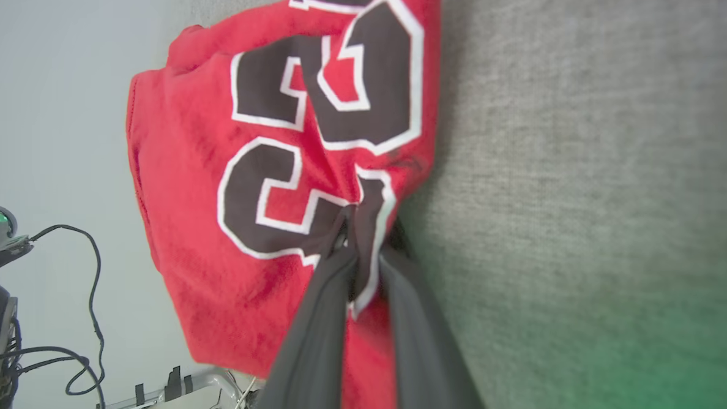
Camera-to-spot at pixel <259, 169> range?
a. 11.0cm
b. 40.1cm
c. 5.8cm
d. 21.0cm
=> a.
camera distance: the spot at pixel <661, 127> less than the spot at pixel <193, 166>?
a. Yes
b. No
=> a.
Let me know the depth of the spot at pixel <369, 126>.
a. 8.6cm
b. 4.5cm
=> a.
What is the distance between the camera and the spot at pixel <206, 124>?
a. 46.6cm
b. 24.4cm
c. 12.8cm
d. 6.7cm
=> c.
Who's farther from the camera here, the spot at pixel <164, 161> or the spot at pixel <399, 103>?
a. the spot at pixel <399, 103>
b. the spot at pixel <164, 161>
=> b.
